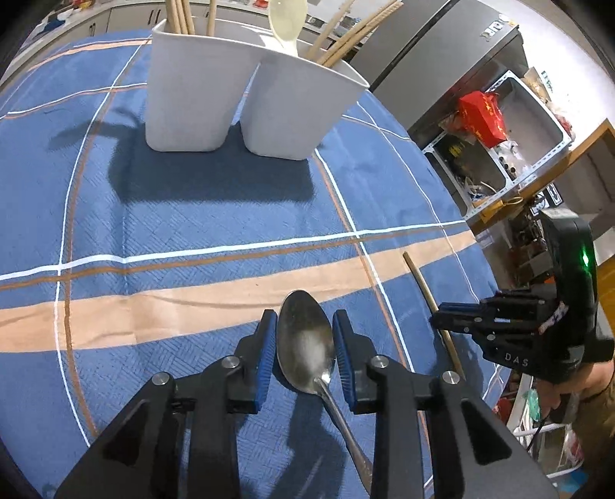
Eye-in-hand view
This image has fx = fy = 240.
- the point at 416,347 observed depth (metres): 0.173
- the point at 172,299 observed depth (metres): 0.107
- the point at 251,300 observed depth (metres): 0.129
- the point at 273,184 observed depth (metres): 0.176
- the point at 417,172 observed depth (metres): 0.343
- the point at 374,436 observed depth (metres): 0.120
